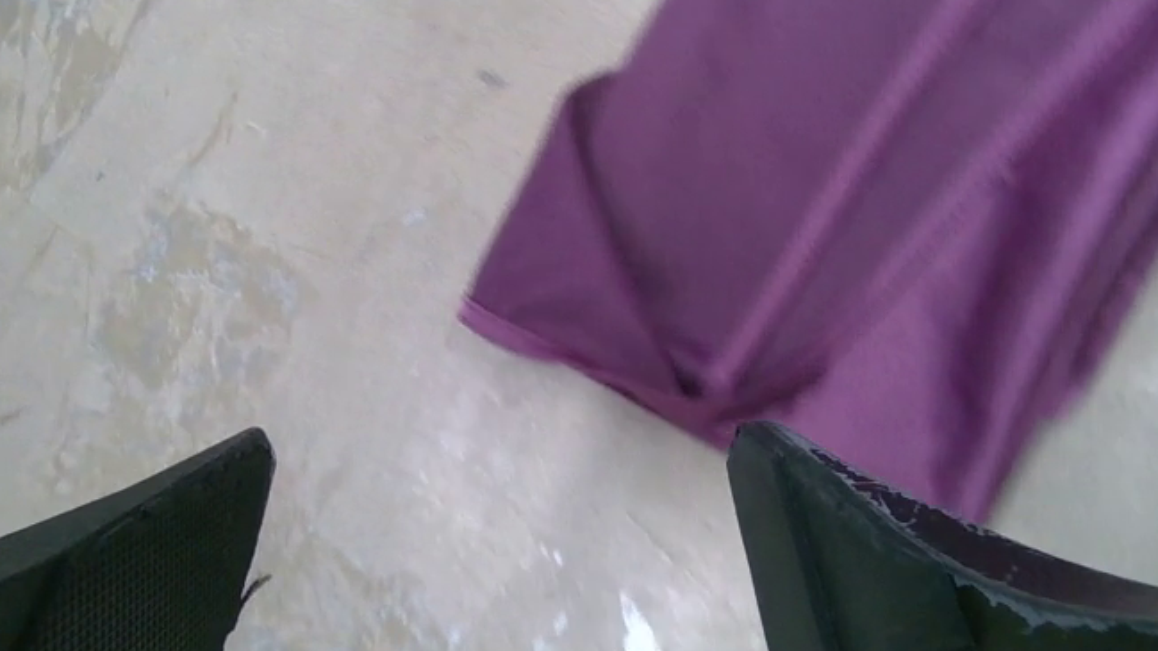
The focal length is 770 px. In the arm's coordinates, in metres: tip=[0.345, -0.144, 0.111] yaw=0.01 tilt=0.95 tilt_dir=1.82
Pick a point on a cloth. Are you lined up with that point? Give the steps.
Cloth: pixel (848, 207)
Where the gripper would land if lowered straight down: (624, 414)
Error right in the image ~ 0.068 m
Error up in the image ~ 0.060 m
Image right, in the arm's axes = (cos(yaw), sin(yaw)) = (cos(0.01), sin(0.01)) = (1.000, 0.010)
Image up, in the arm's axes = (-sin(yaw), cos(yaw)) = (-0.010, 1.000)
Move = error right * image right + error up * image up = 0.068 * (1.000, 0.010) + 0.060 * (-0.010, 1.000) = (0.067, 0.061) m
Goal = tip + move = (0.345, -0.144) + (0.067, 0.061) = (0.412, -0.083) m
Distance to move = sqrt(0.067**2 + 0.061**2) = 0.091 m
Lined up (within 0.02 m)? 0.091 >= 0.02, so no
